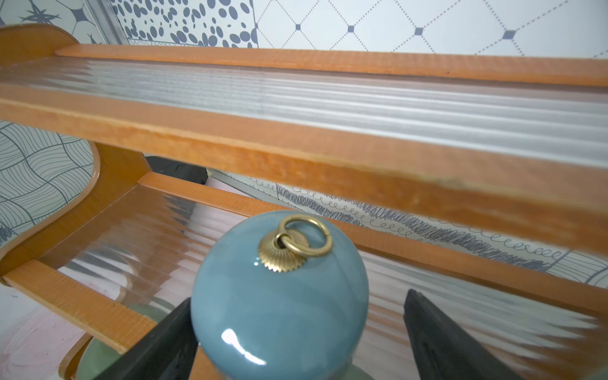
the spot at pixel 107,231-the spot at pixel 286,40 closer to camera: the spot at pixel 107,231
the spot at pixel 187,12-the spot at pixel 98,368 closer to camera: the spot at pixel 98,368
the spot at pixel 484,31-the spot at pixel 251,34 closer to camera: the spot at pixel 484,31
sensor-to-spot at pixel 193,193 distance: 9.7 inches
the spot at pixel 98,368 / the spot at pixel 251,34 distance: 14.8 inches
